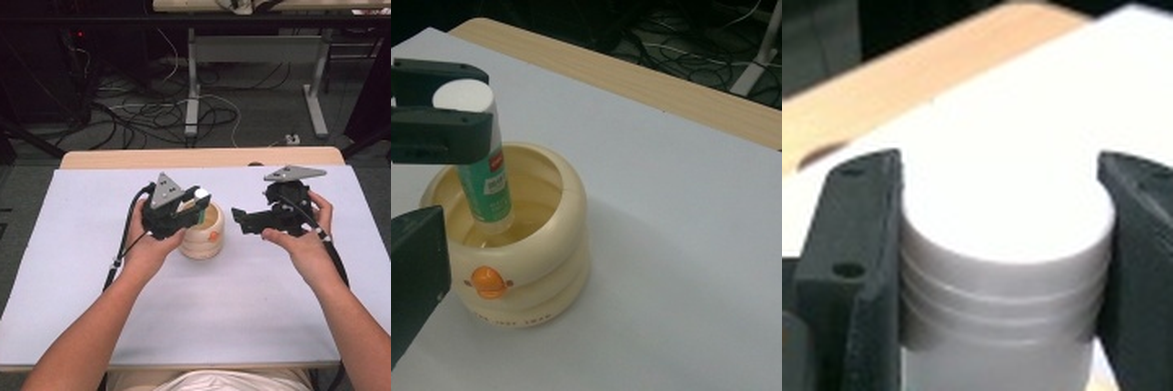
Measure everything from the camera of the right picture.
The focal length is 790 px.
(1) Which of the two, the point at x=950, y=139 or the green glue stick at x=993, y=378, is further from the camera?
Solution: the point at x=950, y=139
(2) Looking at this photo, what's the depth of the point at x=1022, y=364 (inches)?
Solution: 3.8 in
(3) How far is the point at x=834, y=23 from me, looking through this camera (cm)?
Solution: 213.5 cm
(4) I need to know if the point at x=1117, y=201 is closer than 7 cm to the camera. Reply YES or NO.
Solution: NO
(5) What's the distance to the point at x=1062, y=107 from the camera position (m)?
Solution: 0.446 m
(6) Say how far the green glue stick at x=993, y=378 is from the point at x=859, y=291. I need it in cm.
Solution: 2.8 cm
